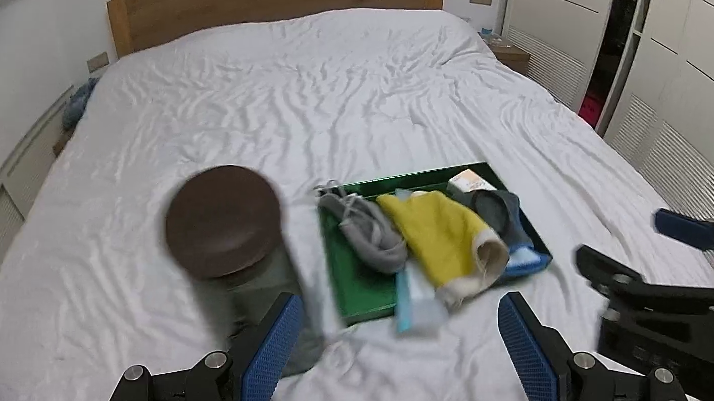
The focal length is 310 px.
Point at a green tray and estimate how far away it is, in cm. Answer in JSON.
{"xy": [363, 291], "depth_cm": 38.1}
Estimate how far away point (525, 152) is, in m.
0.599
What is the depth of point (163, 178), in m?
0.497
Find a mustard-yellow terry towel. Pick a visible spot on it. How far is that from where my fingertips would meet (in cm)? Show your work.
Where the fingertips would meet: at (395, 294), depth ~ 13.1 cm
Mustard-yellow terry towel: at (461, 254), depth ~ 37.4 cm
Forward = object depth - fingertip depth = 37.4 - 13.1 = 24.3 cm
Right of the fingertips ~ 8.1 cm
Down from the fingertips ~ 1.6 cm
Straight-line distance = sqrt(forward**2 + right**2 + down**2) = sqrt(24.3**2 + 8.1**2 + 1.6**2) = 25.7 cm
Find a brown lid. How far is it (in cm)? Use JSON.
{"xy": [222, 218], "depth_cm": 18.7}
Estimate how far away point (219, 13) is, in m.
1.072
